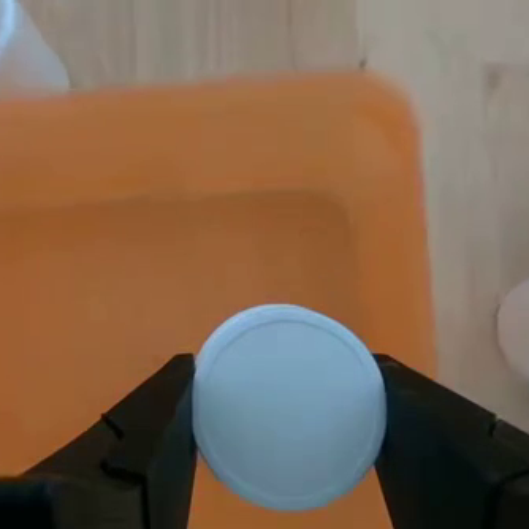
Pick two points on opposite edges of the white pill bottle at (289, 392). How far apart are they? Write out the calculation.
True size ≈ 3.8 cm
Edge pixels: (289, 306), (289, 509)
Apparent size = 509 - 306 = 203 px
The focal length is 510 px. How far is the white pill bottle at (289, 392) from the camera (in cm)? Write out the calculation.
Depth = focal length · true size / apparent size = 510 · 3.8 / 203 = 9.5 cm
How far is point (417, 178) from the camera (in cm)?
20.1
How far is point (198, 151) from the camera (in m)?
0.21
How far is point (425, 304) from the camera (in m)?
0.19
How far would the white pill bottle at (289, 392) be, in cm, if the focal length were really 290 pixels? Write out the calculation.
Depth = focal length · true size / apparent size = 290 · 3.8 / 203 = 5.4 cm
